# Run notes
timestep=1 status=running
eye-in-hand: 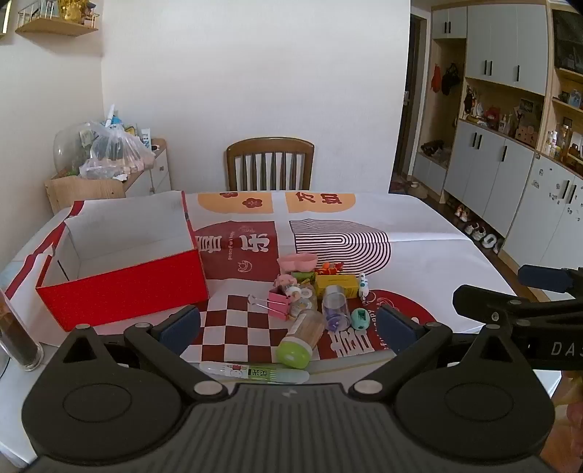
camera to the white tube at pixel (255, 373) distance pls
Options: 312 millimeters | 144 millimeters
312 millimeters
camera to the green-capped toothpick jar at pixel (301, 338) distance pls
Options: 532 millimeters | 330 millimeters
330 millimeters
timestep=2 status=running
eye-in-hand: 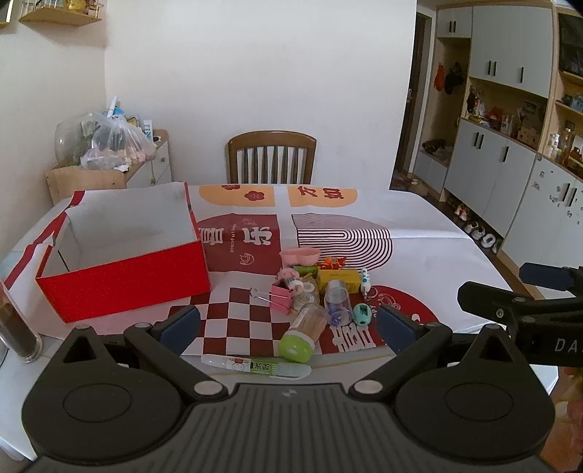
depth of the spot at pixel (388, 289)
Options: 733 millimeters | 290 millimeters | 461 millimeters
461 millimeters
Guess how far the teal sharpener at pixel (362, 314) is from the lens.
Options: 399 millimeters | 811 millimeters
399 millimeters
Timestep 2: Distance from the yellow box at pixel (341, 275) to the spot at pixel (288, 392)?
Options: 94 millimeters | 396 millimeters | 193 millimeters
396 millimeters
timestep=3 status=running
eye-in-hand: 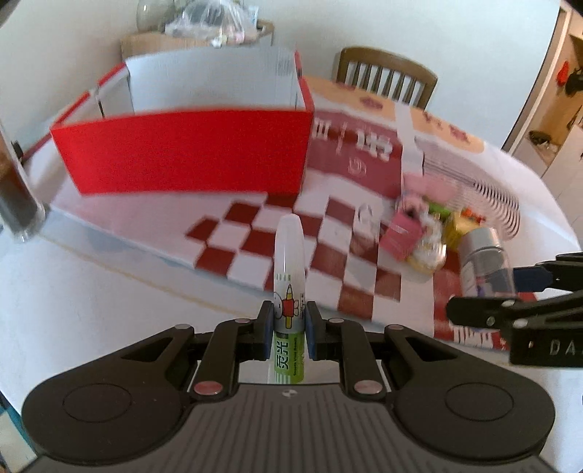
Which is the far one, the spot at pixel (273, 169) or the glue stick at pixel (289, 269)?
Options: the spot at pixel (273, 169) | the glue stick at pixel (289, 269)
the spot at pixel (273, 169)
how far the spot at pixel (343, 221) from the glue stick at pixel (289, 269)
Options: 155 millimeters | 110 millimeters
155 millimeters
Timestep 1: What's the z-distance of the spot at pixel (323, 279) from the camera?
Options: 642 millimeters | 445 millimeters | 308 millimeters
445 millimeters
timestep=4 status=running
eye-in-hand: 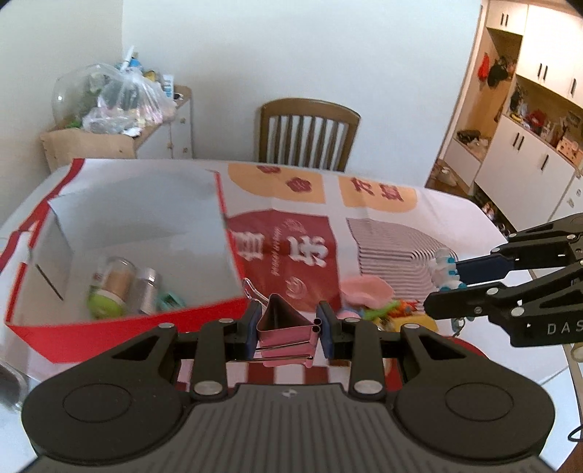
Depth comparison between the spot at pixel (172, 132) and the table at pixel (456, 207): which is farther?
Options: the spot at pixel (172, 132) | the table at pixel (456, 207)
the spot at pixel (172, 132)
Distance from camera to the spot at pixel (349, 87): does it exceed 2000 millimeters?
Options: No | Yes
No
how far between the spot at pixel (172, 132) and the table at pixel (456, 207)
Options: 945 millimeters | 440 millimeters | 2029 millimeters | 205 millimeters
945 millimeters
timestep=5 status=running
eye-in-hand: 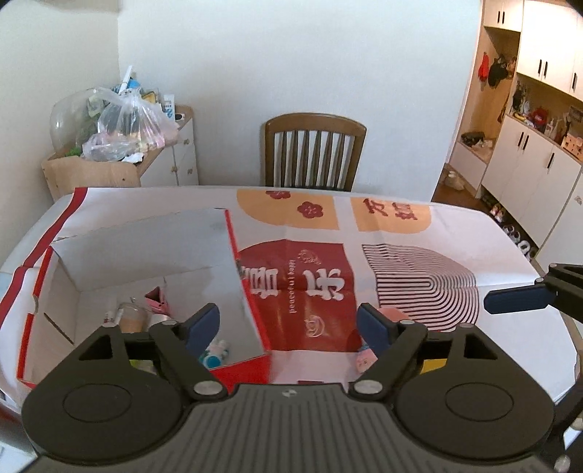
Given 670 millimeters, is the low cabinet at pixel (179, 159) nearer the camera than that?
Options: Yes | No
No
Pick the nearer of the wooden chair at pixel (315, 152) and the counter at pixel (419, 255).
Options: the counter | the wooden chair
the counter
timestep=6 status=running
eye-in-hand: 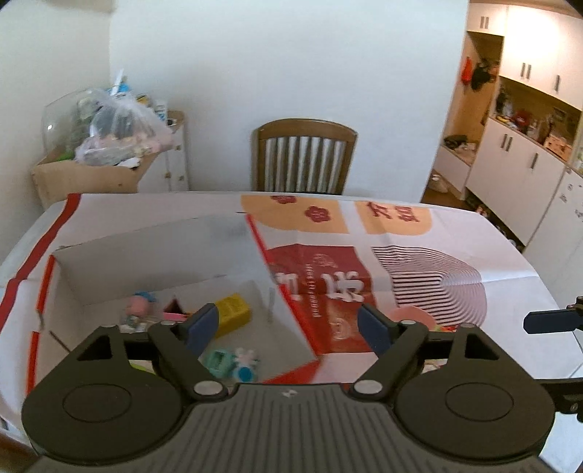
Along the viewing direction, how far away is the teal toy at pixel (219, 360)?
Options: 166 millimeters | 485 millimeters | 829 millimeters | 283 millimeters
283 millimeters
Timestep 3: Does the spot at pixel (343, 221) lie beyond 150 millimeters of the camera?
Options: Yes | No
Yes
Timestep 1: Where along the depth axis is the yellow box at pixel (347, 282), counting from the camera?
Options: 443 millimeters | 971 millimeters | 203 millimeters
443 millimeters
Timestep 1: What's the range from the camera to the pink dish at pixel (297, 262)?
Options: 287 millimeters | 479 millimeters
479 millimeters
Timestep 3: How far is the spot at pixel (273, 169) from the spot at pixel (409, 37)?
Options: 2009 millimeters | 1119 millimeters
1119 millimeters
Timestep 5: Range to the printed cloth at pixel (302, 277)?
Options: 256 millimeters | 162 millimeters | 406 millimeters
406 millimeters
